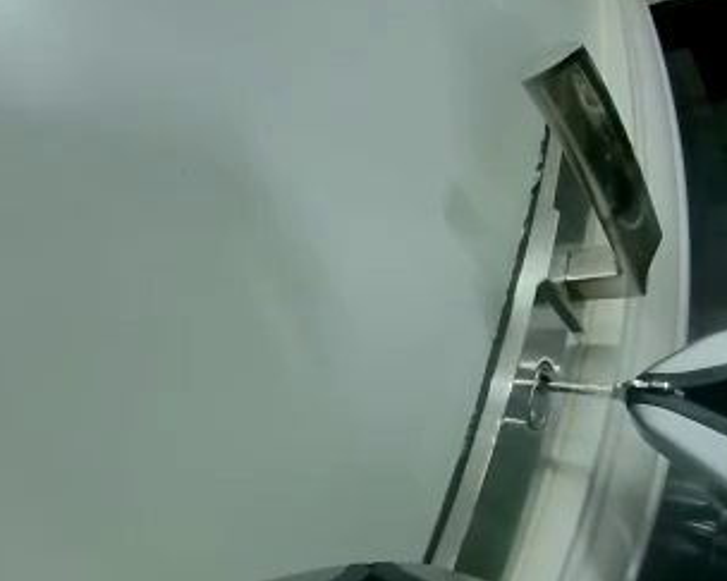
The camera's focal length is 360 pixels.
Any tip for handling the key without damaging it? Keep it aligned with the keyhole and turn it gently so it doesn't bend or snap.
whether the spot at (x=627, y=273) is farther from the viewer than the spot at (x=589, y=312) No.
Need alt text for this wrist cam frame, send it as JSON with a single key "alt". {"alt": "Wrist camera view of a pale door with a metal lever handle and a key at the lock below it"}
Distance of the door lock at (x=541, y=381) from the lens? 17.2cm.
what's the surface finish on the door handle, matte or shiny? shiny, reflective metal
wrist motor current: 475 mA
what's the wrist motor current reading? 475 mA
